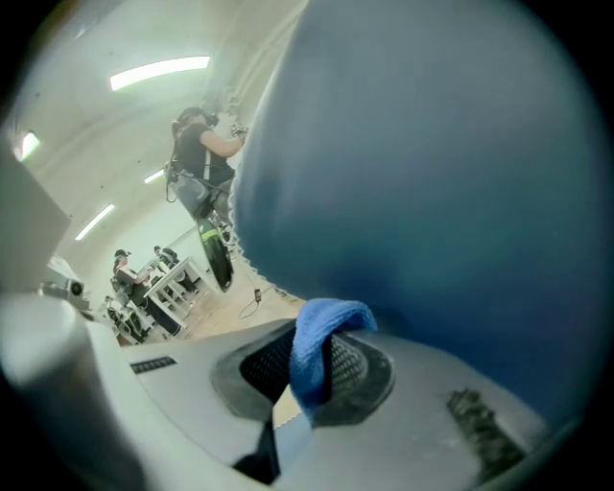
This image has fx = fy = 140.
(1) Compare the depth of point x=240, y=356 and point x=243, y=237. Which is farther?
Solution: Point x=243, y=237 lies farther out.
(2) Give the 3D distance separating point x=302, y=354 and the cloth at x=321, y=336.
Solution: About 17 millimetres.
(3) Let me check the distance from point x=243, y=237 to point x=240, y=356.
Solution: I get 76 millimetres.
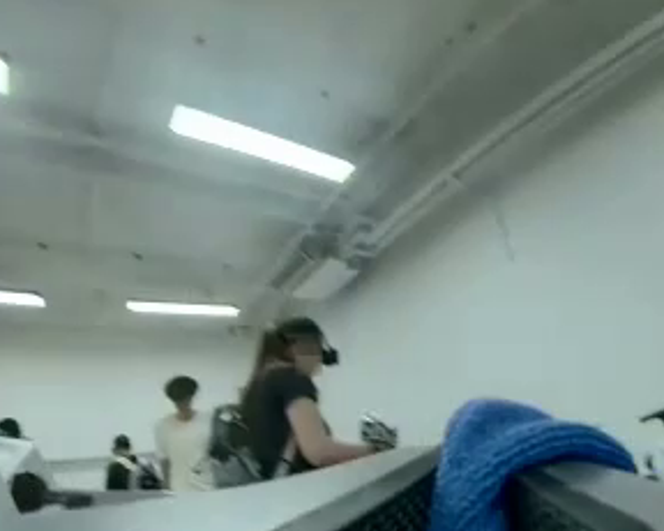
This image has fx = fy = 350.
(4) Compare the depth of point x=413, y=8 and point x=363, y=241. Which is farther?
Solution: Point x=363, y=241 lies farther out.
(5) Give the 3D distance separating point x=413, y=8 and point x=630, y=155.
Solution: About 2126 millimetres.
(6) Let me check the distance from point x=566, y=35 to point x=363, y=105.
Solution: I get 1980 millimetres.
